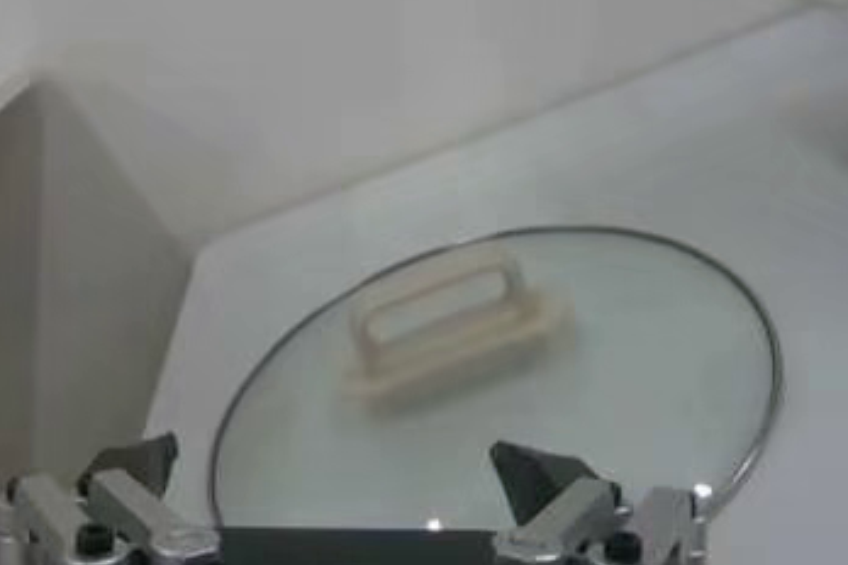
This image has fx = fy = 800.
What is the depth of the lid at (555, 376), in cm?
41.5
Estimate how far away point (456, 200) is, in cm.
58.5
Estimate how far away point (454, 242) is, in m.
0.537
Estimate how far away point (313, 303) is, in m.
0.542
